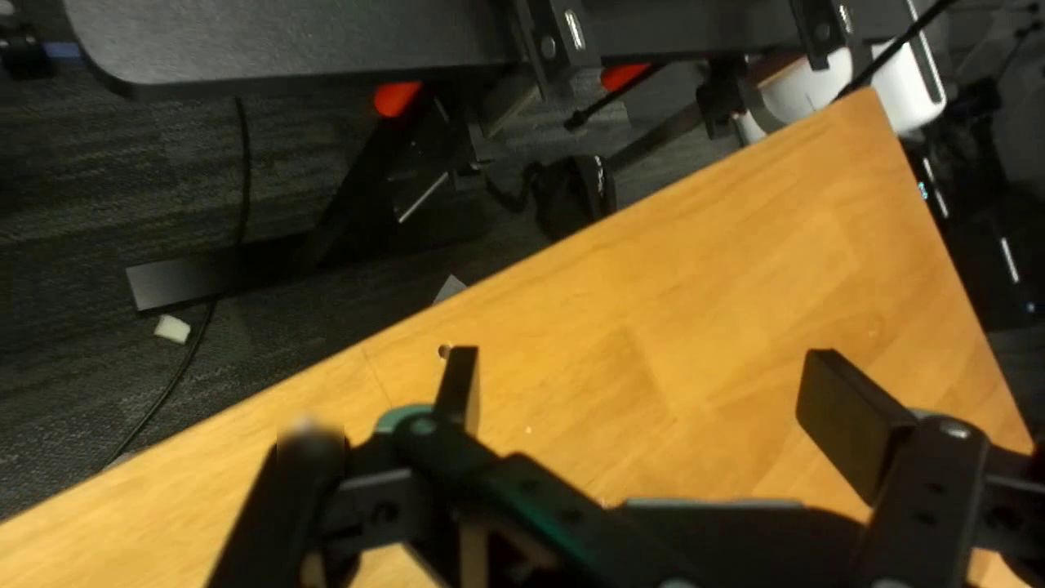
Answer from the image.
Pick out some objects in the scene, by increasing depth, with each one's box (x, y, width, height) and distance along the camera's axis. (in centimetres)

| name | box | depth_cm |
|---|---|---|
| black desk | [64, 0, 848, 99] | 21.5 |
| white foam block | [153, 314, 38, 31] | 85.8 |
| black cable | [486, 162, 59, 52] | 119.5 |

